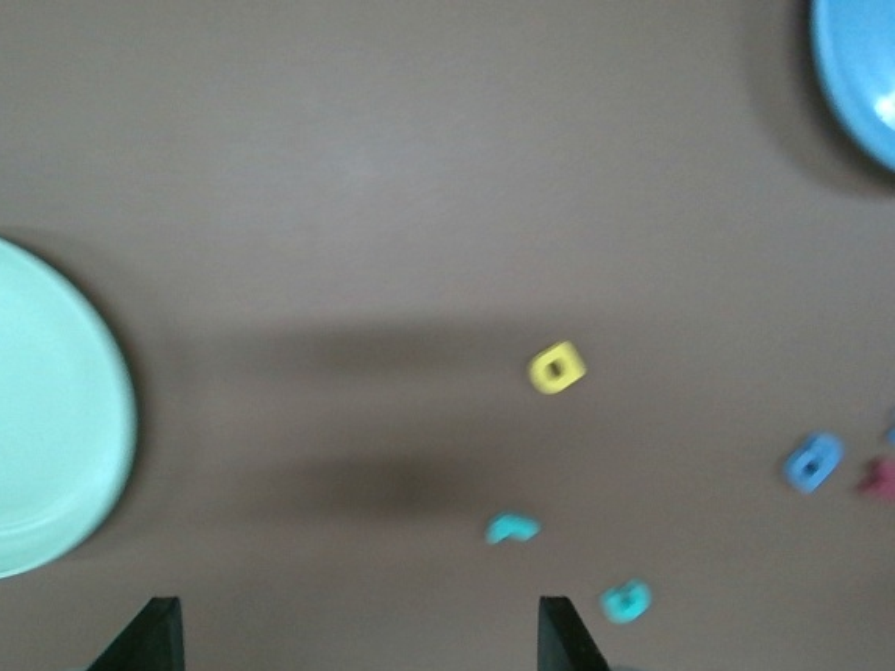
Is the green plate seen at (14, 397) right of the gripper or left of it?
Left
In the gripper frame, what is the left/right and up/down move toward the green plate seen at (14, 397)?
20.8 centimeters left and 3.8 centimeters up
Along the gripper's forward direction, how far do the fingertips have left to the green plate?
17.8 centimeters
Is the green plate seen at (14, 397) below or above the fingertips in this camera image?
Above
